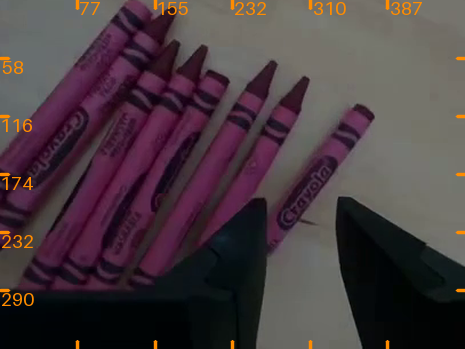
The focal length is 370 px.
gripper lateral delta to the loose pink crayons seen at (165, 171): 0.043 metres to the left
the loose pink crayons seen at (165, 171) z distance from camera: 0.117 metres
